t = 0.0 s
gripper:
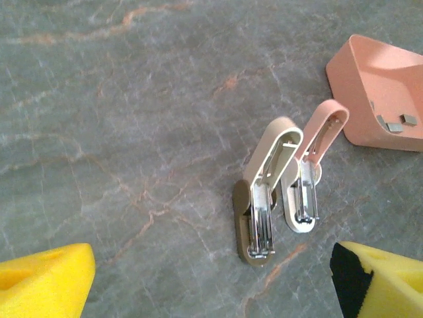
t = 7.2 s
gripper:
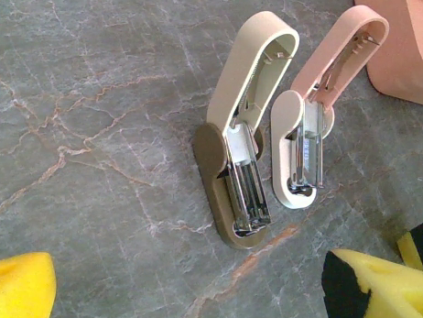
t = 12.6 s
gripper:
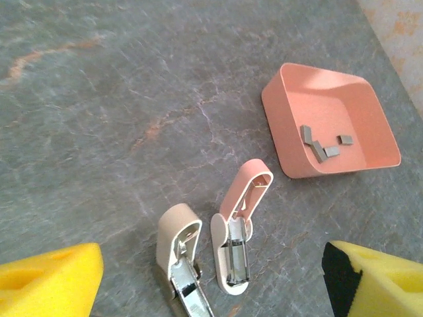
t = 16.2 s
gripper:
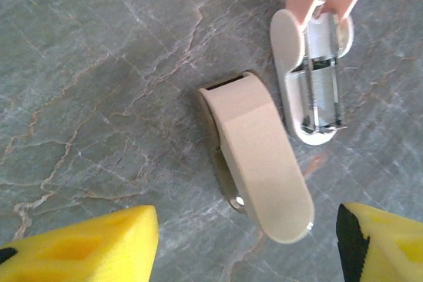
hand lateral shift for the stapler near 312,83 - right: 29 millimeters
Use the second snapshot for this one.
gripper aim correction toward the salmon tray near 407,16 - right: 152 millimeters, up: 39 millimeters
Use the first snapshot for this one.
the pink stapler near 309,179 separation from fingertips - 165 millimeters
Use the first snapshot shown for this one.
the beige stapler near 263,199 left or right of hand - right
